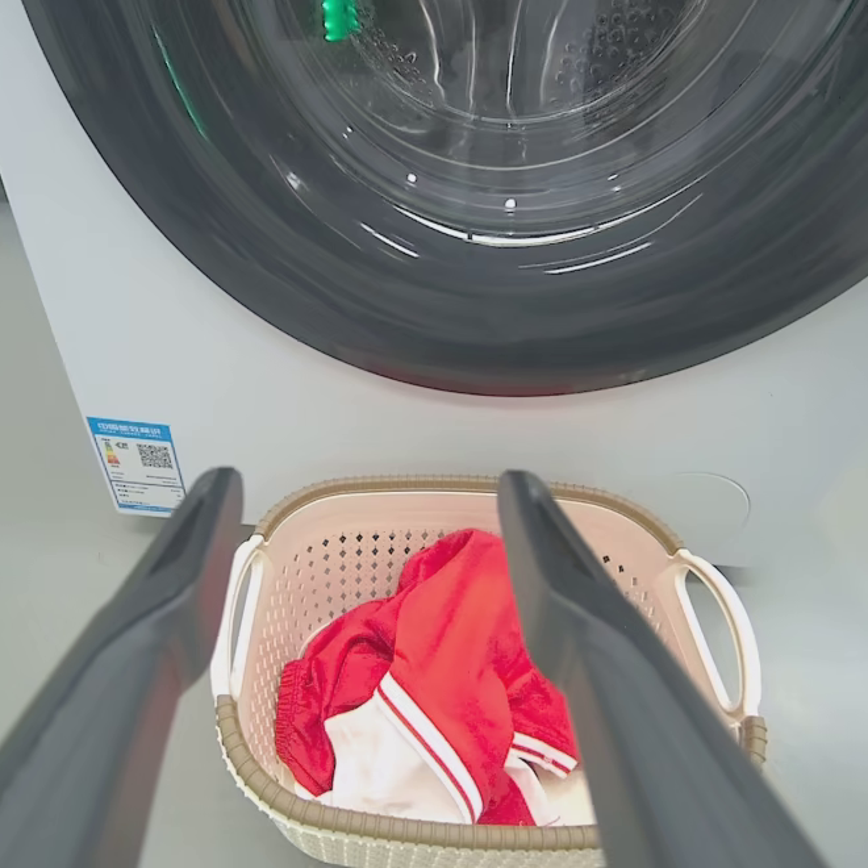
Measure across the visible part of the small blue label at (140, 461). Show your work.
Physical size ≈ 6.3 cm
Endpoints: (105, 472), (176, 452)
Size in the image = √((176 - 105)² + (472 - 452)²) = 74 px
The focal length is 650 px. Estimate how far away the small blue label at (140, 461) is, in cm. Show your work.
Depth = focal length × physical size / size in the image = 650 × 6.3 / 74 = 55.3 cm
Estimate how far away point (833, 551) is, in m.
0.62
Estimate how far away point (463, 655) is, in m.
0.38
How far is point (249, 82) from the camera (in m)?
0.35
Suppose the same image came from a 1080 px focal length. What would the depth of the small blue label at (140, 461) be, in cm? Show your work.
Depth = focal length × physical size / size in the image = 1080 × 6.3 / 74 = 91.9 cm
